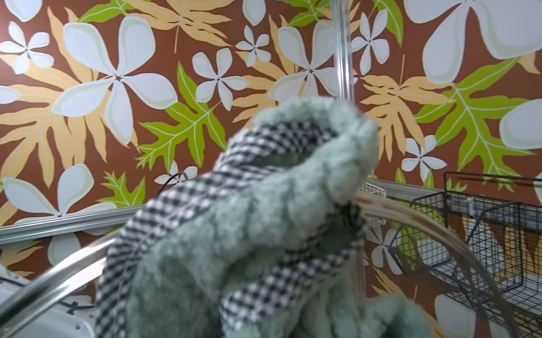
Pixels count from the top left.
What is the distance between the camera and the surface at <131, 203>?
Options: 11 inches | 23 inches | 46 inches
-> 23 inches
please estimate depth for the surface at <403, 96>
Options: 179 inches | 48 inches | 93 inches | 25 inches
-> 25 inches
What's the length of the vector from the surface at <0, 112> to the surface at <403, 96>?
Options: 70 inches | 17 inches | 34 inches
-> 34 inches
Could you estimate how far the surface at <417, 79> is from the camera?
Options: 40 inches | 23 inches
-> 23 inches
What is the direct line distance between the surface at <398, 105> and the surface at <410, 138>?
Options: 3 inches | 30 inches | 7 inches | 14 inches
-> 3 inches
